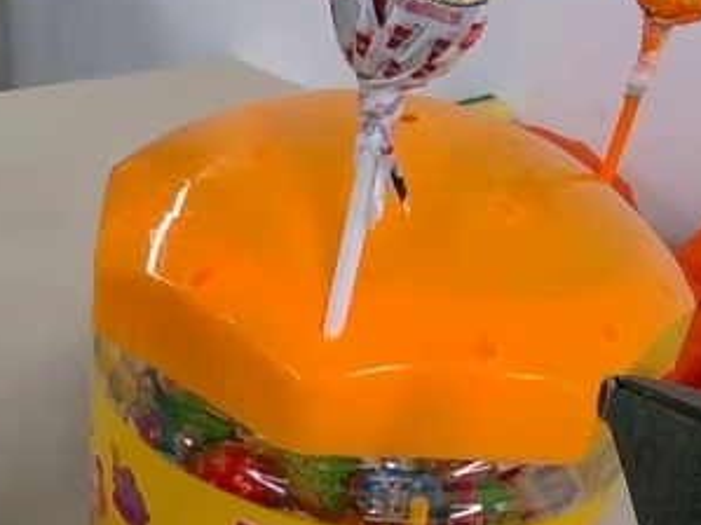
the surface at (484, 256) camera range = 7.4 in.
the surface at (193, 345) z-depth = 7.4 in.
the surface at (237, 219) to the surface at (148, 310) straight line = 1.1 in.
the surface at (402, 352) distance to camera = 6.8 in.
